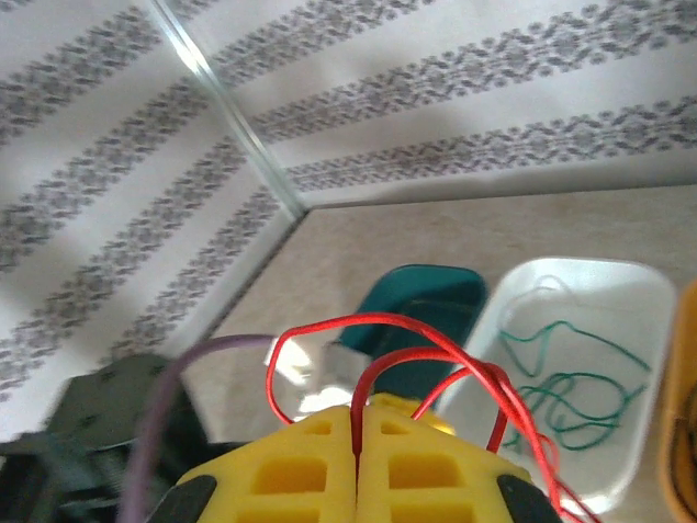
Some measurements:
I want to know how far the spot at <14, 220> is from the camera. Use centimeters. Return JSON.
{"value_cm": 64.4}
Could you figure out which of the spot at <420, 387> and the spot at <285, 313> is farther away? Return JSON.
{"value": "spot at <285, 313>"}
I'd like the distance from the camera to the spot at <29, 382>. Use centimeters. Return JSON.
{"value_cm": 66.1}
Depth estimate for the spot at <439, 246>, please. Use centimeters. Return JSON.
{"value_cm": 68.5}
Compute the norm of the vector from the spot at <29, 382> to the spot at <439, 246>. Use centimeters. Return JSON.
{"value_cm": 67.4}
